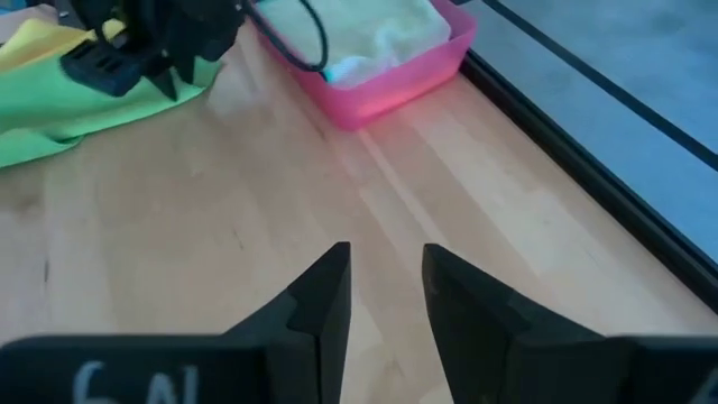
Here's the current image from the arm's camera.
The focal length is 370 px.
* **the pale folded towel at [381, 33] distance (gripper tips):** 360mm
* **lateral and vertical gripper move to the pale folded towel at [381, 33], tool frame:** 17mm to the right, 88mm up
